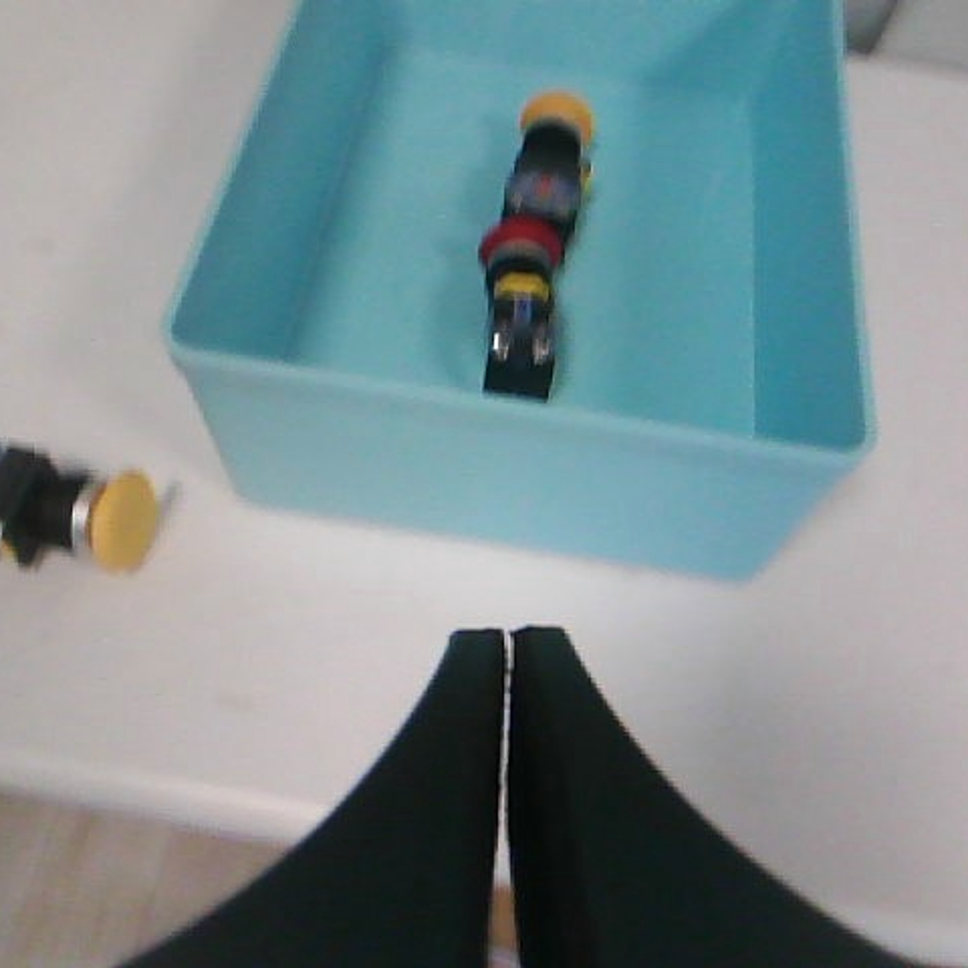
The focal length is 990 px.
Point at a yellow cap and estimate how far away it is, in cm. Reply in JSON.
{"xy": [122, 513], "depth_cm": 36.8}
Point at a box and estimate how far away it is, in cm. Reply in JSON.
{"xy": [704, 414], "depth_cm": 44.8}
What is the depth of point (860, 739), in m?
0.37
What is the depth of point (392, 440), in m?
0.34
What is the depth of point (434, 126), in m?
0.54
